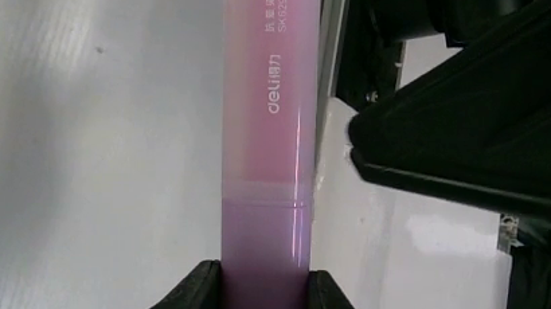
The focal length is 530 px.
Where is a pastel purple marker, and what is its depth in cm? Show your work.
Location: (269, 120)
Edges: (224, 118), (315, 119)
Size in the image = √((315 - 224)² + (119 - 118)²) = 91 px
Physical size ≈ 2.2 cm
Distance = focal length × physical size / size in the image = 530 × 2.2 / 91 = 12.8 cm
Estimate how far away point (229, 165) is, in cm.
13.1
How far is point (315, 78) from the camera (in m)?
0.13
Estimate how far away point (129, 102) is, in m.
0.29
